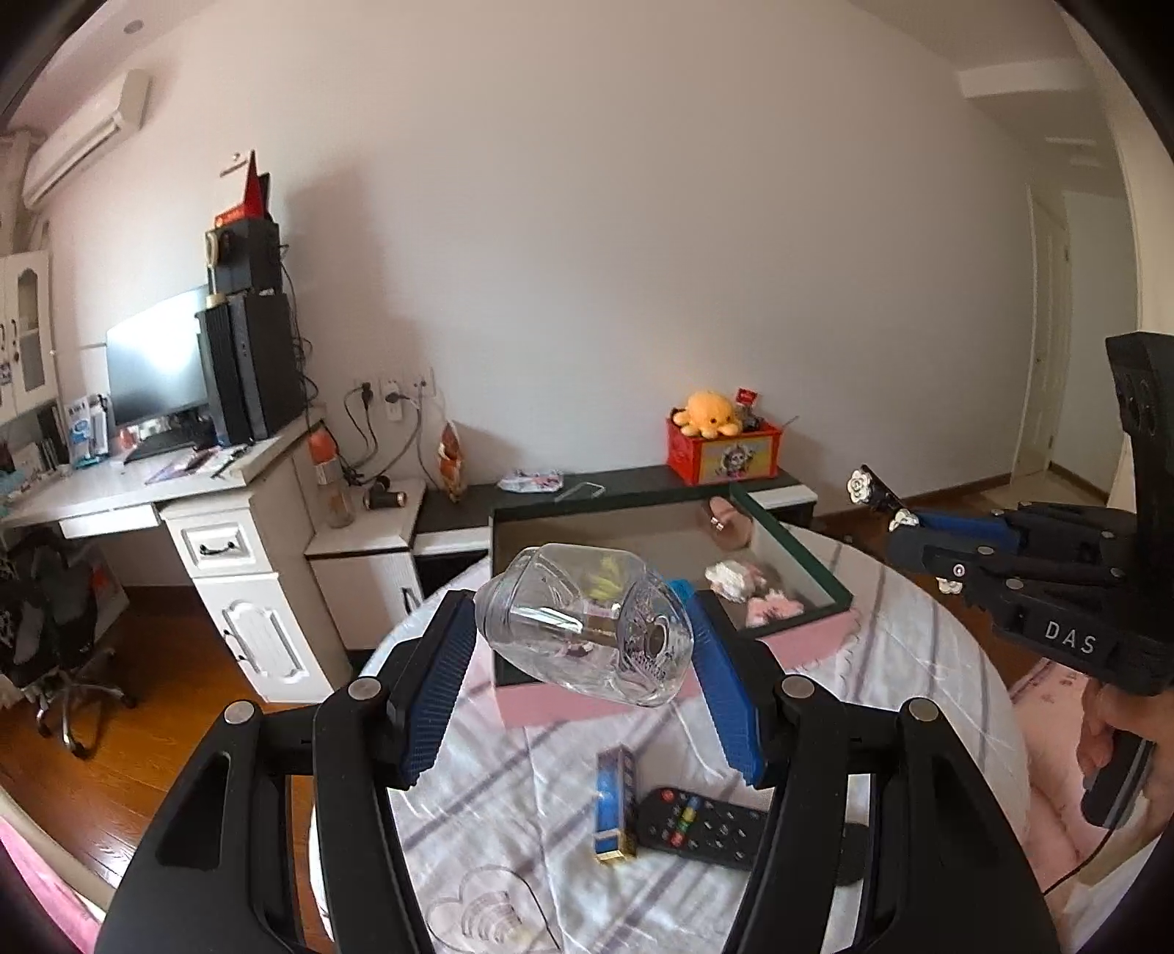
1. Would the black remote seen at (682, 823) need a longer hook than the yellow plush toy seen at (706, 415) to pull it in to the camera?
no
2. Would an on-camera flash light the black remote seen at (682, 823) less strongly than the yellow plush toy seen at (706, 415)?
no
